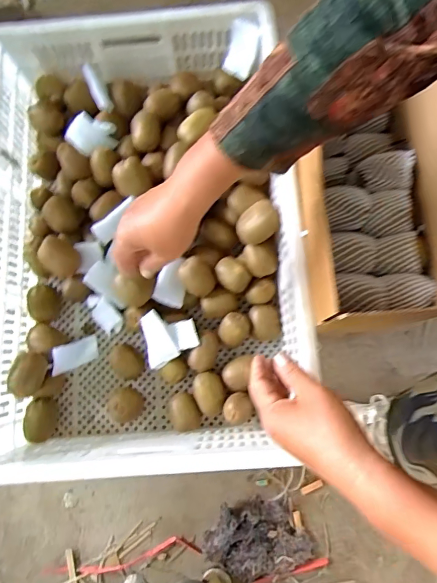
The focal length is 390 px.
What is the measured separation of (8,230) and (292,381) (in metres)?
0.48

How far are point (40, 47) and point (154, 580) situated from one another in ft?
2.67

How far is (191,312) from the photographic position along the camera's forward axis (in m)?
0.64

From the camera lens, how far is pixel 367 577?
1.867 feet

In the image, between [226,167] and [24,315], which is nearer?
[226,167]

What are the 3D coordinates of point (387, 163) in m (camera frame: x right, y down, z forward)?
(0.214, -0.163, 0.480)

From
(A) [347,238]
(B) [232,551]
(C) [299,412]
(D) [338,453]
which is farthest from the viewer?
(B) [232,551]

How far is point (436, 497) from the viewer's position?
11.07 inches

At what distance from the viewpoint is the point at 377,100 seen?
278 mm

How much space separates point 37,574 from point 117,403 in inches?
11.10

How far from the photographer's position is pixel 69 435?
0.61m

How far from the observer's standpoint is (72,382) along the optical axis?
627 millimetres

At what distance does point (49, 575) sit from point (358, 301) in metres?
0.59

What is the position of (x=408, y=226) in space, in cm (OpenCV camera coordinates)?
(23.4, -8.1, 47.0)

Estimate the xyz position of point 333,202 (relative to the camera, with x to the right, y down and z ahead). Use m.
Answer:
(0.144, -0.113, 0.478)

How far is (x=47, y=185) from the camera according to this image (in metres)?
0.68

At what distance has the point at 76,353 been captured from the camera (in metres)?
0.61

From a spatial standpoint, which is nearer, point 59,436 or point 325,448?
point 325,448

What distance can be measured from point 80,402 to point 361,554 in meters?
0.47

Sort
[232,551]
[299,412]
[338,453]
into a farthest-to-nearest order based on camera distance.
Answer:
[232,551], [299,412], [338,453]

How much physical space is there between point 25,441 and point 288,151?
552 millimetres

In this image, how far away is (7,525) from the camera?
597 millimetres

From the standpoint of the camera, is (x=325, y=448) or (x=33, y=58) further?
(x=33, y=58)
